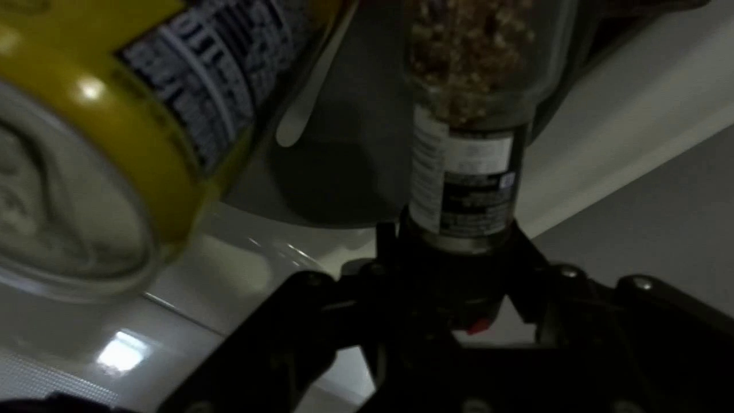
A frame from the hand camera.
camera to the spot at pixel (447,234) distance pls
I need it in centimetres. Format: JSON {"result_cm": 13}
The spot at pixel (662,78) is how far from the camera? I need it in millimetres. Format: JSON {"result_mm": 213}
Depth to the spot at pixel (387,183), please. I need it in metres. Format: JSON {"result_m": 0.22}
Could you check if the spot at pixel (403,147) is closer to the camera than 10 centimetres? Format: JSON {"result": false}
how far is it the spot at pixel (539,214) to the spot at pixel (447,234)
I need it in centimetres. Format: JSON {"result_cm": 17}
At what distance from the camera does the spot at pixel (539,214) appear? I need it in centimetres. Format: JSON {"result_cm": 28}
